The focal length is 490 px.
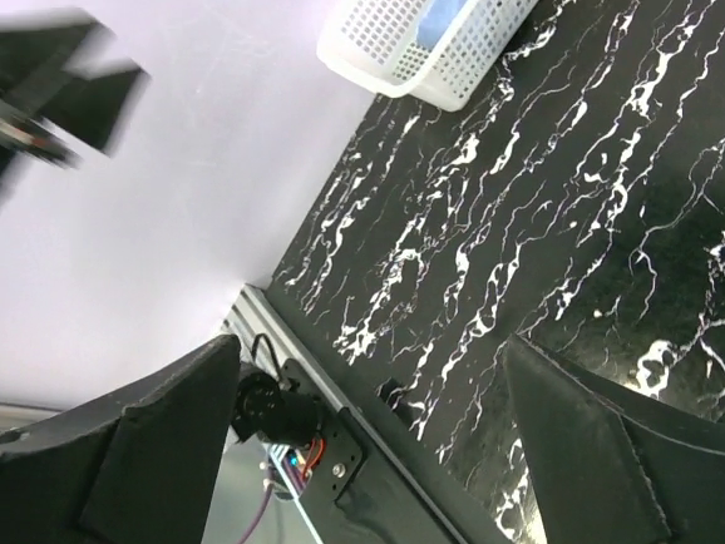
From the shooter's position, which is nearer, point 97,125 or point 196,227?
point 97,125

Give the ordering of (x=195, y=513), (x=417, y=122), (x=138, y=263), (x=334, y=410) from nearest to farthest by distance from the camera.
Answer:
(x=195, y=513) < (x=334, y=410) < (x=417, y=122) < (x=138, y=263)

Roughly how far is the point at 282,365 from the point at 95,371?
318mm

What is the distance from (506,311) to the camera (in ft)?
1.540

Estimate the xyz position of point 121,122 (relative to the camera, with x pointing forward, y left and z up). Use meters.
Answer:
(0.410, 0.199, 0.123)

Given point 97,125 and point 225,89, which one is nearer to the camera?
point 97,125

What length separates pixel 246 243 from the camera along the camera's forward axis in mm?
801

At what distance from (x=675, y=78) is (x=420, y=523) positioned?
1.533ft

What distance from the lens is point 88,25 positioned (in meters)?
0.320

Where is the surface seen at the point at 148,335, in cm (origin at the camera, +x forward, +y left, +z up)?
(79.2, 34.3, -10.2)

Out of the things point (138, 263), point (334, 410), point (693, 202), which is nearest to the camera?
point (693, 202)

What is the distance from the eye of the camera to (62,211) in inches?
25.78

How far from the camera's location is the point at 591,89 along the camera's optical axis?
0.486 metres

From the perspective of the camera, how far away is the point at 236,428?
1.644 feet

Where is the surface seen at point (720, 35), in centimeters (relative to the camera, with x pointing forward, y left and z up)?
(41.2, -30.7, 20.3)

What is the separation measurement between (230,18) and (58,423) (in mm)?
681

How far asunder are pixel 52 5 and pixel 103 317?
41.1cm

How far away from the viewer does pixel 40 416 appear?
726 mm

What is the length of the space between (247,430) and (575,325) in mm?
339

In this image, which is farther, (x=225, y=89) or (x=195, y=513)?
(x=225, y=89)

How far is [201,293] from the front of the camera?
80.5cm

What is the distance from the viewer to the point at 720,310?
1.130 feet

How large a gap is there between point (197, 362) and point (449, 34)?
1.594 ft
